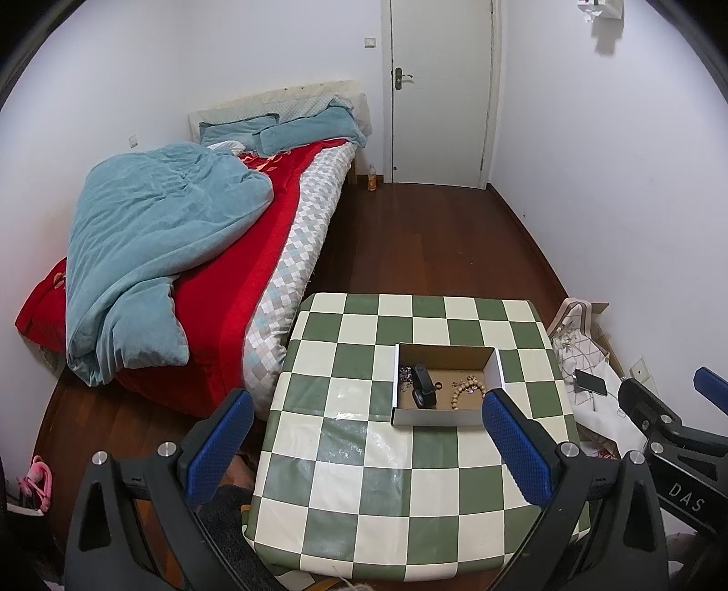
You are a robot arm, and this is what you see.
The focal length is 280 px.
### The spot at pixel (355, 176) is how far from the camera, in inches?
around 84.3 in

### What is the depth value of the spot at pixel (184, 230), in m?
around 0.600 m

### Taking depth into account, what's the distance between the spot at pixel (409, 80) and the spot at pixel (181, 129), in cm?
around 197.1 cm

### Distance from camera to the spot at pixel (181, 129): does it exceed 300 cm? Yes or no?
no

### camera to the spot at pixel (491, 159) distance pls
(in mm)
around 1927 mm

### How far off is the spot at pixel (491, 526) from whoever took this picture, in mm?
around 282 mm

